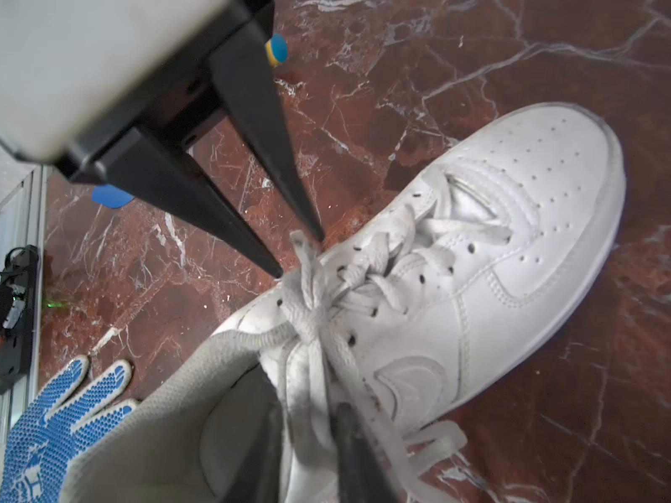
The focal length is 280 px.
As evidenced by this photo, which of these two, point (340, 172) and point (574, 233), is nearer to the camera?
point (574, 233)

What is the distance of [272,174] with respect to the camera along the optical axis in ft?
0.363

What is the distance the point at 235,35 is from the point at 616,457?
0.226 metres

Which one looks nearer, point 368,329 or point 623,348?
point 368,329

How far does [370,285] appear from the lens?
0.366 ft

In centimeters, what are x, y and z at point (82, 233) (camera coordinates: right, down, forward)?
(-35.8, -2.4, 36.5)

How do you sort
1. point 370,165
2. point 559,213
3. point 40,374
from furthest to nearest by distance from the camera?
1. point 40,374
2. point 370,165
3. point 559,213

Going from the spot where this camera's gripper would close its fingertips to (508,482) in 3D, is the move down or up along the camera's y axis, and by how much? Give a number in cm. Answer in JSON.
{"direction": "down", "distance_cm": 5.6}

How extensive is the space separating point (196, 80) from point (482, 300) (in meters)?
0.137

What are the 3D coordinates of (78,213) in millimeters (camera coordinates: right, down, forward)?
(-387, -53, 387)

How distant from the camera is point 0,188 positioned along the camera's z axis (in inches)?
19.51

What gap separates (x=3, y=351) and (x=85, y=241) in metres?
0.160

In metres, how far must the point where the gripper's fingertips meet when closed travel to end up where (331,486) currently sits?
0.035

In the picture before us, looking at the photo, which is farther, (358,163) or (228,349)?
(358,163)

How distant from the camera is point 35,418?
265mm

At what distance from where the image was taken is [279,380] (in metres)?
0.093

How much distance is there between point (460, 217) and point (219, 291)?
0.205 metres

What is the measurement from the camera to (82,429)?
0.238 meters

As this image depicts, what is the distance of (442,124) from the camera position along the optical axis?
0.233 metres

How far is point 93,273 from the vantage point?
12.79 inches

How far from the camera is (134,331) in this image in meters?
0.268

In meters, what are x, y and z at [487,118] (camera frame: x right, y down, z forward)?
(0.110, -0.091, 0.222)

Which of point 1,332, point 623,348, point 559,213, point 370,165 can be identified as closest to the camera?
point 559,213

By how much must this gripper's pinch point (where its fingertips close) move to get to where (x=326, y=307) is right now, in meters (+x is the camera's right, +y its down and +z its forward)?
(0.008, -0.033, 0.006)

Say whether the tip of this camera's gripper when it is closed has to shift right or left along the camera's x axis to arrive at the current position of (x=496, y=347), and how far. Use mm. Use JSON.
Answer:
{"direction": "right", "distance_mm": 81}

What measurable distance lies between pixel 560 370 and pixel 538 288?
0.185 ft
